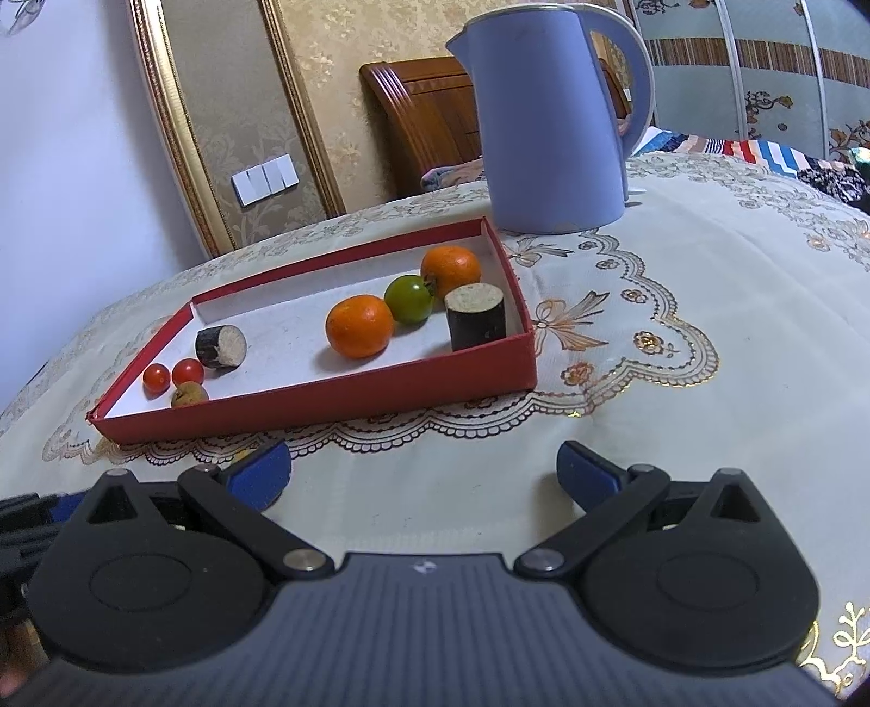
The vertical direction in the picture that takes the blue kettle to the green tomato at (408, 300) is down.
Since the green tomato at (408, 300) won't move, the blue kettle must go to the left in the image to meet it.
